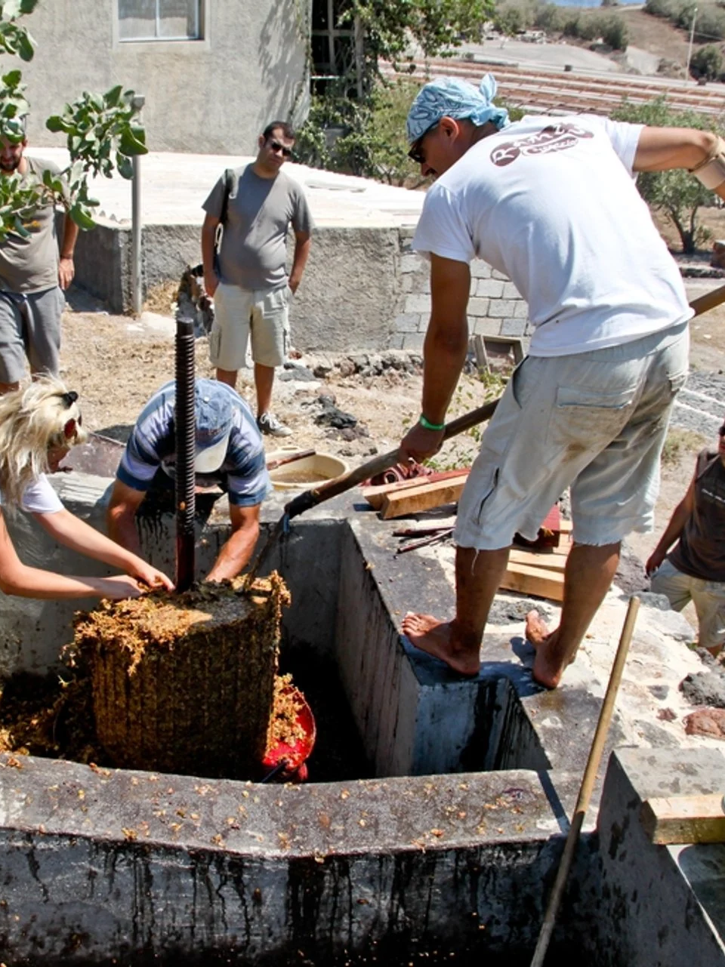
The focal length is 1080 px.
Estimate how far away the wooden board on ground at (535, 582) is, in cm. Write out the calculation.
Opposite edges: (503, 576), (563, 587)
Real size ~ 22.0 cm
Size in the image = sqrt((563 - 503)**2 + (587 - 576)**2) = 61 px
Depth = focal length * real size / size in the image = 1080 * 22.0 / 61 = 389.5 cm
